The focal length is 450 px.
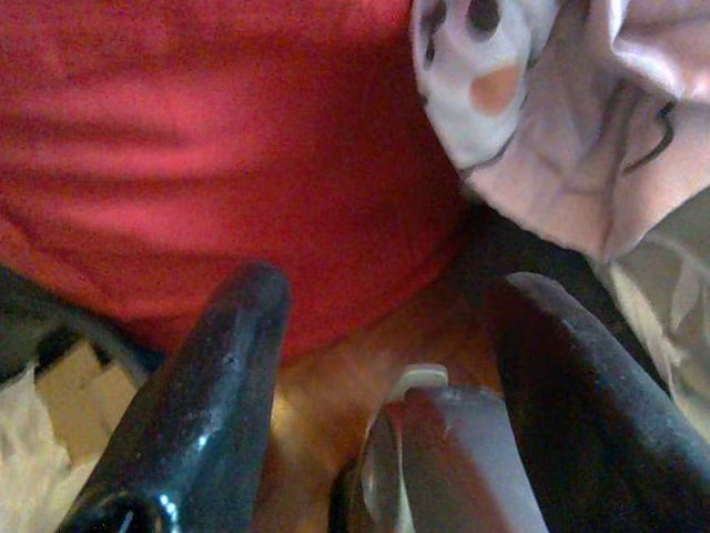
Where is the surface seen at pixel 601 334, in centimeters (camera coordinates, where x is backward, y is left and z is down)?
(-7.2, -4.1, 1.2)

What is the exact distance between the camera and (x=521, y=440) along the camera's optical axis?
84mm

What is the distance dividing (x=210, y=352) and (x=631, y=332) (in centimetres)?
40.6

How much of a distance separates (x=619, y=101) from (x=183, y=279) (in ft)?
0.89

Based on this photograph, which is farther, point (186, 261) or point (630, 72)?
point (186, 261)

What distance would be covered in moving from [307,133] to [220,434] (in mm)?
199

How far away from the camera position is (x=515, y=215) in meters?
0.29

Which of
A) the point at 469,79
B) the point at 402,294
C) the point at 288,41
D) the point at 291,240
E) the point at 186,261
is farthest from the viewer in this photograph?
the point at 402,294

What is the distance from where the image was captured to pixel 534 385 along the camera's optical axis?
80 millimetres

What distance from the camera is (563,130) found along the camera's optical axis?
24.9 cm

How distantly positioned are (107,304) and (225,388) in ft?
0.87

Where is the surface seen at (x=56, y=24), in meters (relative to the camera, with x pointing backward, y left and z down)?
(-0.141, 0.093, -0.075)

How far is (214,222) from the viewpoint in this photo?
0.25 m

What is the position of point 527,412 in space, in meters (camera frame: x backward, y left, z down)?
(-0.082, -0.033, 0.028)

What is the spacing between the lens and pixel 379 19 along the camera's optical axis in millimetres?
200

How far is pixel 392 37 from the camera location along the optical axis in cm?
21.5

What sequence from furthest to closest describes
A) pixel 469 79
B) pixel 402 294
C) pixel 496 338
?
pixel 402 294, pixel 469 79, pixel 496 338

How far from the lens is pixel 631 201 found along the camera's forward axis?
25.5 cm

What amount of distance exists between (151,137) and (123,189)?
0.03m

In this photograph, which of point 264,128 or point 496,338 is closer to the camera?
point 496,338

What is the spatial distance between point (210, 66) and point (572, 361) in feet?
0.55

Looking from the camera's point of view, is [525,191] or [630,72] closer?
[630,72]

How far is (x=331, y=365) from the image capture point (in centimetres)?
57.2
